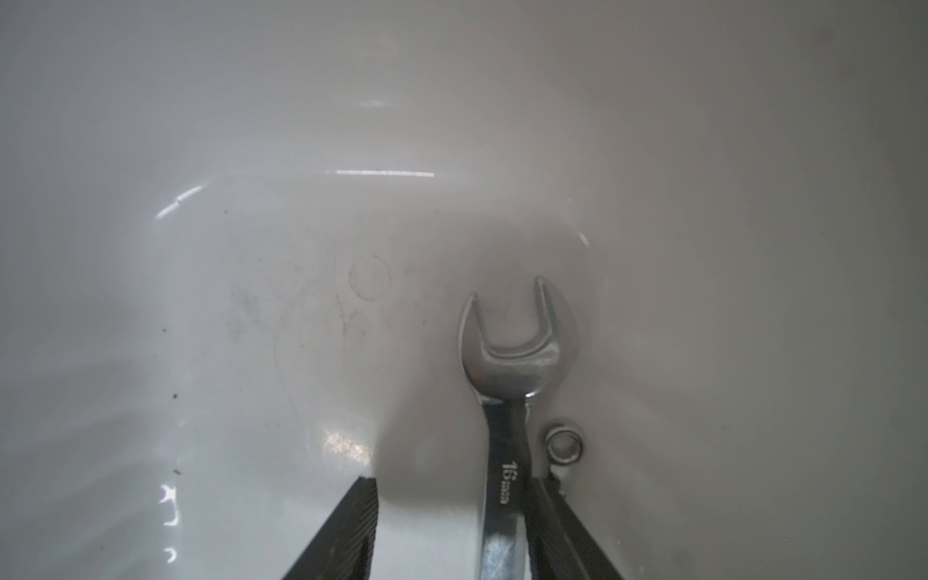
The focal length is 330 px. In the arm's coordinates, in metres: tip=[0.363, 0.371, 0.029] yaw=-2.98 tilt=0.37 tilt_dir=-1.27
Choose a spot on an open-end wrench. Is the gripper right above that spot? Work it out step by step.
Open-end wrench: pixel (506, 441)
Spot straight below the gripper: (457, 470)
Gap right in the picture ~ 0.014 m
Gap up in the picture ~ 0.013 m
Picture right, in the arm's axes = (cos(yaw), sin(yaw)) = (cos(-2.98), sin(-2.98)) = (-0.987, -0.161)
Picture up, in the arm's axes = (-sin(yaw), cos(yaw)) = (0.161, -0.987)
Move = gap right * picture right + gap up * picture up = 0.014 * (-0.987, -0.161) + 0.013 * (0.161, -0.987) = (-0.012, -0.015) m
Goal = tip + move = (0.363, 0.371) + (-0.012, -0.015) = (0.351, 0.356) m
Distance to move = sqrt((-0.012)**2 + (-0.015)**2) = 0.019 m
Lined up (within 0.02 m)? 0.019 < 0.02, so yes
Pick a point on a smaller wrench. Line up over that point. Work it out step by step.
Smaller wrench: pixel (564, 447)
Spot straight below the gripper: (457, 470)
Gap right in the picture ~ 0.033 m
Gap up in the picture ~ 0.008 m
Picture right, in the arm's axes = (cos(yaw), sin(yaw)) = (cos(-2.98), sin(-2.98)) = (-0.987, -0.161)
Picture up, in the arm's axes = (-sin(yaw), cos(yaw)) = (0.161, -0.987)
Move = gap right * picture right + gap up * picture up = 0.033 * (-0.987, -0.161) + 0.008 * (0.161, -0.987) = (-0.031, -0.013) m
Goal = tip + move = (0.363, 0.371) + (-0.031, -0.013) = (0.332, 0.358) m
Distance to move = sqrt((-0.031)**2 + (-0.013)**2) = 0.034 m
Lined up before moving (within 0.02 m)? 0.034 >= 0.02, so no
